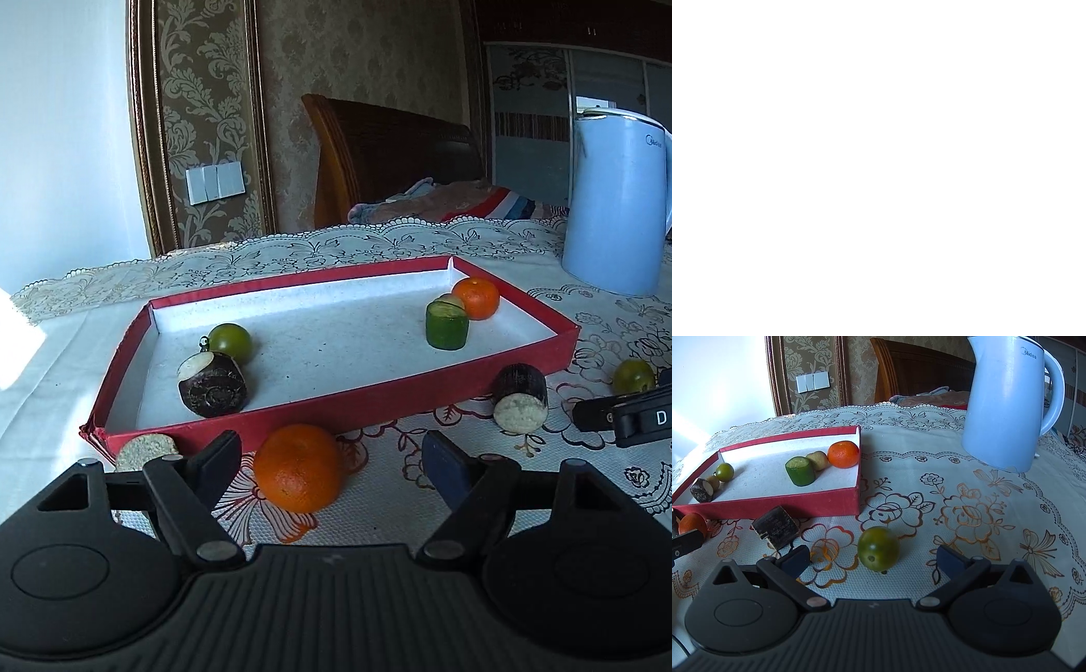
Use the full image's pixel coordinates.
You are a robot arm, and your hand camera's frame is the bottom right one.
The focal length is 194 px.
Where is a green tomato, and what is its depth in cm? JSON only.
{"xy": [878, 548], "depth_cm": 12.9}
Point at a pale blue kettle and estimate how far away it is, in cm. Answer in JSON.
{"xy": [1005, 403], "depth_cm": 21.0}
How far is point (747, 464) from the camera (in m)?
0.303
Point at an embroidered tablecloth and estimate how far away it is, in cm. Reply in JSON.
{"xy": [969, 501], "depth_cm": 19.9}
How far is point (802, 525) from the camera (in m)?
0.184
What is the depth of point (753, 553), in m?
0.156
